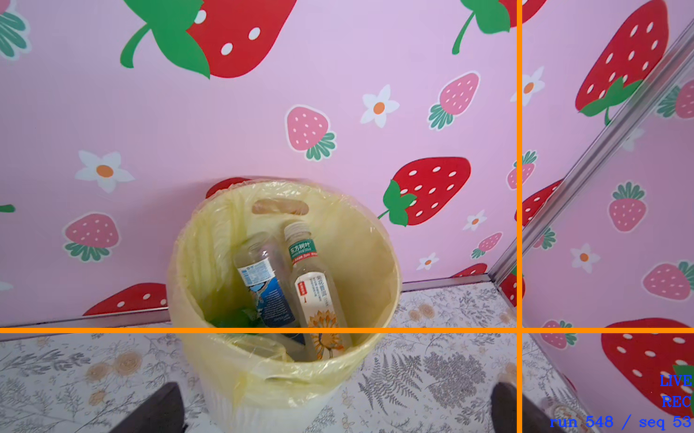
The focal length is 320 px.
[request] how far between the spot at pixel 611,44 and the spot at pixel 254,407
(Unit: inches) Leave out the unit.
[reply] 28.9
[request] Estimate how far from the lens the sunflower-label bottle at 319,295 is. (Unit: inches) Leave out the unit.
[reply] 17.4
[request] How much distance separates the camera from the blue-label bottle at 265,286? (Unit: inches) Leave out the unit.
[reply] 18.0
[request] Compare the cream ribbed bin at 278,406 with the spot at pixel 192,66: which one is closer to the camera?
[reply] cream ribbed bin at 278,406
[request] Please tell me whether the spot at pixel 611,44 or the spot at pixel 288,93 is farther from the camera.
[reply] spot at pixel 611,44
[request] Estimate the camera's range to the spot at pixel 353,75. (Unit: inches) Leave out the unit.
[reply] 17.4
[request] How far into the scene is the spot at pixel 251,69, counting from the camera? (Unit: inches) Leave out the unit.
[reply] 15.5
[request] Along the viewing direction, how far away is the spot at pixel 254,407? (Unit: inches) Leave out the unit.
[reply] 12.2
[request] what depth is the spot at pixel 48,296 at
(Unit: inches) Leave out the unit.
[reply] 19.8
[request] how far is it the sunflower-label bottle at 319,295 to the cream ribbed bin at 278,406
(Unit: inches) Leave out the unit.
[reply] 6.0
